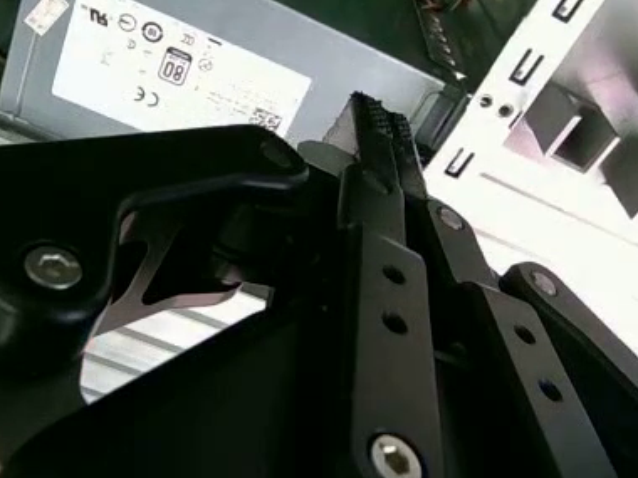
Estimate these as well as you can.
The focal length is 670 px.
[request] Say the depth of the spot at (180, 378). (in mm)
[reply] Somewhere near 74 mm.
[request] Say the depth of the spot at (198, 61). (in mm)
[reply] Somewhere near 211 mm.
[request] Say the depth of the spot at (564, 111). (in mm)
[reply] Somewhere near 350 mm.
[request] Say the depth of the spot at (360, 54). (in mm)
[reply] Somewhere near 208 mm.
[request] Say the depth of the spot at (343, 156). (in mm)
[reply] Somewhere near 136 mm.
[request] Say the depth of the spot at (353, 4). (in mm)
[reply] Somewhere near 232 mm.
